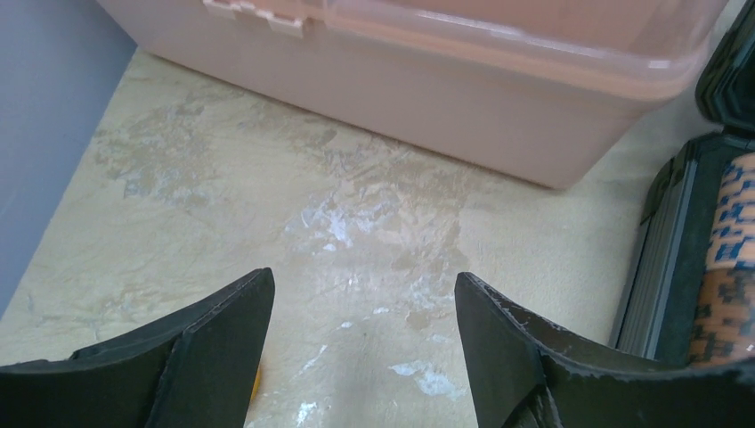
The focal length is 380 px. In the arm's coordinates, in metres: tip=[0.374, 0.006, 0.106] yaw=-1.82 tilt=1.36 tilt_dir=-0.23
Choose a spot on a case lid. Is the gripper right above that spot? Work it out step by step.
Case lid: pixel (725, 95)
Where the gripper would land: (385, 334)
Gap right in the image ≈ 0.193 m
Gap up in the image ≈ 0.108 m
Image right, in the arm's axes = (cos(yaw), sin(yaw)) = (cos(-1.82), sin(-1.82)) = (-0.247, -0.969)
Image up, in the arm's axes = (-sin(yaw), cos(yaw)) = (0.969, -0.247)
Move = gap right × image right + gap up × image up = 0.193 × (-0.247, -0.969) + 0.108 × (0.969, -0.247) = (0.057, -0.214) m
New position = tip + move = (0.374, 0.006) + (0.057, -0.214) = (0.431, -0.208) m
Length of the move = √(0.057² + (-0.214)²) = 0.221 m
Lined up (within 0.02 m)? 0.221 ≥ 0.02, so no
